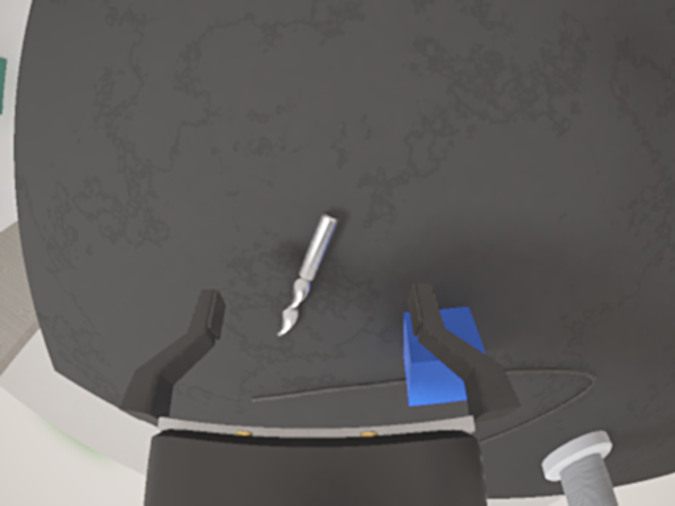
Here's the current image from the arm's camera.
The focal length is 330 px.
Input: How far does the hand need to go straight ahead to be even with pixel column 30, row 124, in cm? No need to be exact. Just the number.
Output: 7
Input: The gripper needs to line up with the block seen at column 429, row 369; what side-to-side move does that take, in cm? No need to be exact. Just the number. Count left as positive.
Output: -5
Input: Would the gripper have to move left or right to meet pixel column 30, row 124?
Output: left
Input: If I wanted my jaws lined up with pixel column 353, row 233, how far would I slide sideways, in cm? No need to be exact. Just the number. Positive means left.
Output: -2
